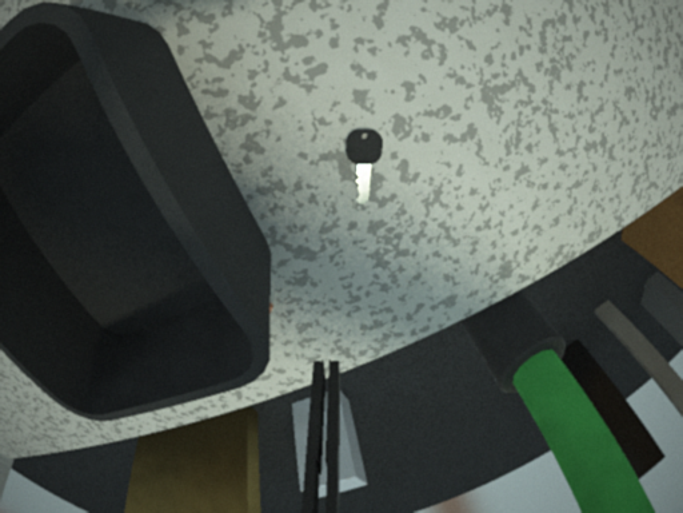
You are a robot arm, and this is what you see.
Question: How much distance separates the camera from the bin seen at (104,235)? I need it in inches.
Answer: about 7.0 inches

Question: Estimate how far from the lens the spot at pixel (154,481) is. I need it in inches.
Answer: about 49.6 inches

Question: depth of the key seen at (363,156)
I need it in inches.
Answer: about 7.3 inches

Question: Can you tell how far the spot at pixel (650,74) is from the camera? I need it in inches.
Answer: about 6.8 inches

Question: Between the spot at pixel (395,374) and the spot at pixel (371,118), which is at greater depth?
Answer: the spot at pixel (395,374)

Question: nearer the camera? the spot at pixel (160,168) or the spot at pixel (388,319)
Answer: the spot at pixel (160,168)

Question: Estimate the distance between the camera and the spot at pixel (544,19). I need it in inches.
Answer: about 5.9 inches

